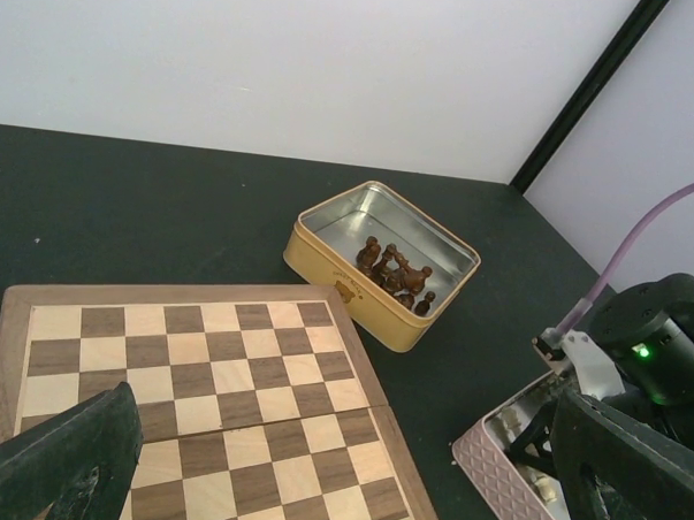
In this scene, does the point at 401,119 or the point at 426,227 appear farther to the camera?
the point at 401,119

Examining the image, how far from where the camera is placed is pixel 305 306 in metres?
0.443

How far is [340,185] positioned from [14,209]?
413 millimetres

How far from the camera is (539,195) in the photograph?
958mm

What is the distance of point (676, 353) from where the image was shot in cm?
27.1

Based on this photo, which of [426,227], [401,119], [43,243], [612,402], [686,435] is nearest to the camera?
[686,435]

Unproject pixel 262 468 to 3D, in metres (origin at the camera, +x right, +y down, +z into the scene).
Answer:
(-0.059, 0.147, 0.314)

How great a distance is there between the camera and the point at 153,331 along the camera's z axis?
36.1cm

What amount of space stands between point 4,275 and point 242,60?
37.9 centimetres

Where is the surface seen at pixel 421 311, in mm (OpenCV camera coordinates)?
(88, 60, 531)

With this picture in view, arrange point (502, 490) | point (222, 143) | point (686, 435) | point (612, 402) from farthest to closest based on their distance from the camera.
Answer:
point (222, 143) > point (502, 490) > point (612, 402) > point (686, 435)

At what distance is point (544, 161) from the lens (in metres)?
0.937

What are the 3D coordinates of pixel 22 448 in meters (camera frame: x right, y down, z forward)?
(-0.048, 0.028, 0.065)

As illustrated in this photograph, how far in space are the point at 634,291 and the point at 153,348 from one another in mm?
355

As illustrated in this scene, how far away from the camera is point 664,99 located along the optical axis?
29.69 inches

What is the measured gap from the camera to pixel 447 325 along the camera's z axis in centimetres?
54.1

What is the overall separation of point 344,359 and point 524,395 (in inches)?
8.48

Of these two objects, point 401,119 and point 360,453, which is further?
point 401,119

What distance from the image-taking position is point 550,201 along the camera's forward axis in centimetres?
93.4

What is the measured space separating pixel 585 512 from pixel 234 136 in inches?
25.85

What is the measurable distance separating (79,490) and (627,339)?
11.77 inches

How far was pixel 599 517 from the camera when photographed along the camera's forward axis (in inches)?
3.10

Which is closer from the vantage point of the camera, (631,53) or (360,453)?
(360,453)
